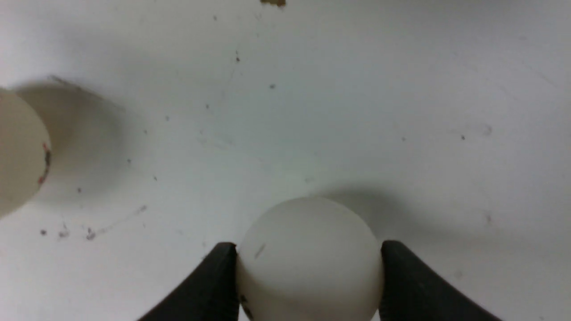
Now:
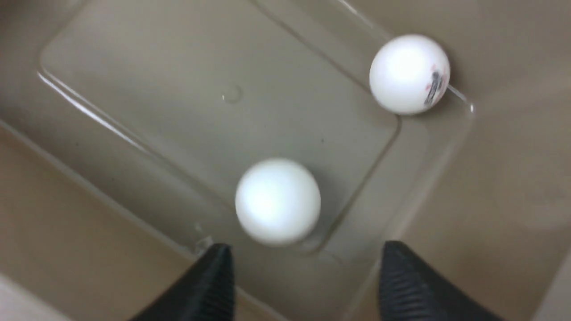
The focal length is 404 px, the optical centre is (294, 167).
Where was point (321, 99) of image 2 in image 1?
out of view
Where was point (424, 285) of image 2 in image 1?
on the gripper
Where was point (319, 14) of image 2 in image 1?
out of view
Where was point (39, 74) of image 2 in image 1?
out of view
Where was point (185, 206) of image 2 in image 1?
out of view
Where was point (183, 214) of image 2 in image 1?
out of view
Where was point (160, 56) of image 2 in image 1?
out of view
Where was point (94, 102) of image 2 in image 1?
out of view
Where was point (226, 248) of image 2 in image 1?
on the gripper
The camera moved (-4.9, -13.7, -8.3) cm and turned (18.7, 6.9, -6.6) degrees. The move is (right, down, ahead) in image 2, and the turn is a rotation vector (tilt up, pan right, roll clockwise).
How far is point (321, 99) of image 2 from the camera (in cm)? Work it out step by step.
Match in image 1: out of view, so can't triangulate
Depth ≈ 22.9 cm
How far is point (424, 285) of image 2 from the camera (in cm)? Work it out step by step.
Match in image 1: it moves with the camera, so can't triangulate
Depth ≈ 8.9 cm
